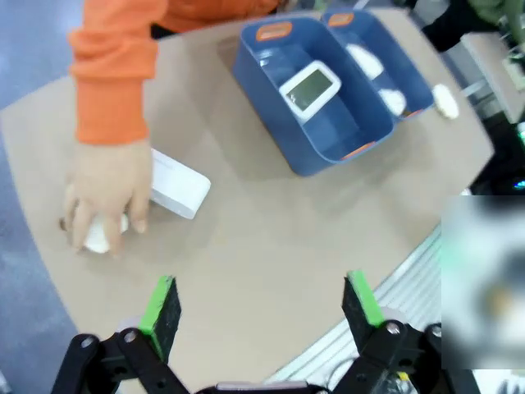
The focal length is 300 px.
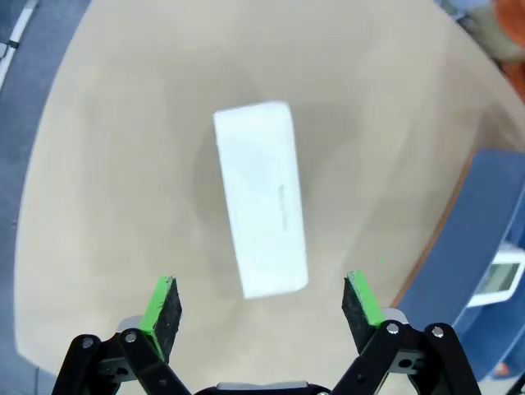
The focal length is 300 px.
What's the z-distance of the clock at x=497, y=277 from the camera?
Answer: 26.5 cm
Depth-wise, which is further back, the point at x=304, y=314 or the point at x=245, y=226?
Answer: the point at x=304, y=314
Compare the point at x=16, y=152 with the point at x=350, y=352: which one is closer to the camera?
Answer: the point at x=350, y=352
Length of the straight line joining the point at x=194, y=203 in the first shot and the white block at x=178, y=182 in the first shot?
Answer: 3.4 cm
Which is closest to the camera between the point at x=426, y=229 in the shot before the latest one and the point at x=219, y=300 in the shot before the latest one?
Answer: the point at x=219, y=300 in the shot before the latest one
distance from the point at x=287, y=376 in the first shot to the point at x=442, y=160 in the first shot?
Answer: 63.7 cm
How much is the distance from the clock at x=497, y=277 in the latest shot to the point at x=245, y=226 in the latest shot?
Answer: 30.8 cm
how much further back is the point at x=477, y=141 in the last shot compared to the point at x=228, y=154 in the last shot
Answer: 10.2 cm
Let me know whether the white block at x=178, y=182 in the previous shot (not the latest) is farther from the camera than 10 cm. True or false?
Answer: true
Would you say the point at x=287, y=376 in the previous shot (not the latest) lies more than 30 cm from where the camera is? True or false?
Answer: true
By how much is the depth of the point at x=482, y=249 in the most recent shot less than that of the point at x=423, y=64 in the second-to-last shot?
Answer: 54.2 cm
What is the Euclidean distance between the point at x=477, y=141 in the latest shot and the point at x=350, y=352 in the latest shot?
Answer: 29.7 cm
